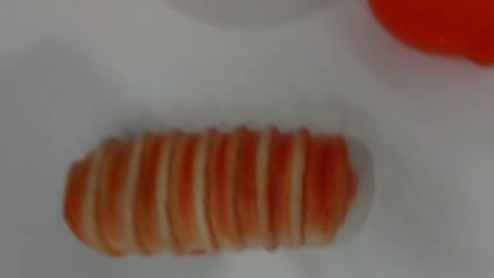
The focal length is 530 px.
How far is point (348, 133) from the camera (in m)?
0.272
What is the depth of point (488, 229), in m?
0.254
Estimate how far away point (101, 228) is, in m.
0.249
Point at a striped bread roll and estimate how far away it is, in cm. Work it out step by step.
Position in the image: (178, 193)
Endpoints: (64, 199), (357, 183)
Apparent span = √((357 − 64)² + (199 − 183)²) = 293 px
Physical span ≈ 13.8 cm
Distance = focal length × physical span / apparent span = 530 × 13.8 / 293 = 25.0 cm
